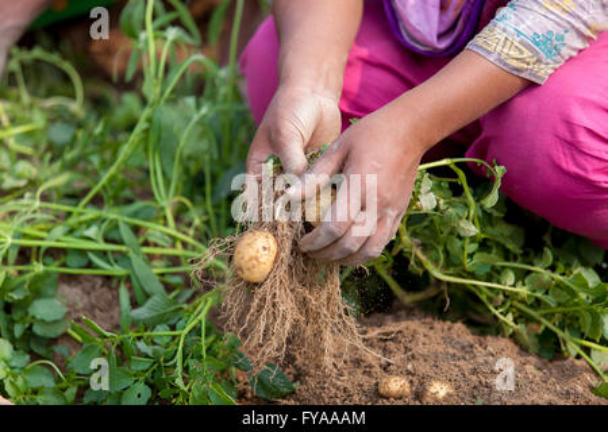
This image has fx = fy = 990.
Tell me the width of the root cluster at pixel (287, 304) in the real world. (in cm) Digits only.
11.2

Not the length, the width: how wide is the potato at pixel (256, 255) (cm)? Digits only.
3.6

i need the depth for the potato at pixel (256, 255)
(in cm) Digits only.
88.9

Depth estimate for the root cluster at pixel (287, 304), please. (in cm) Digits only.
91.4

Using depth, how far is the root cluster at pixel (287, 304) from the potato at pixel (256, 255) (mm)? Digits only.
59

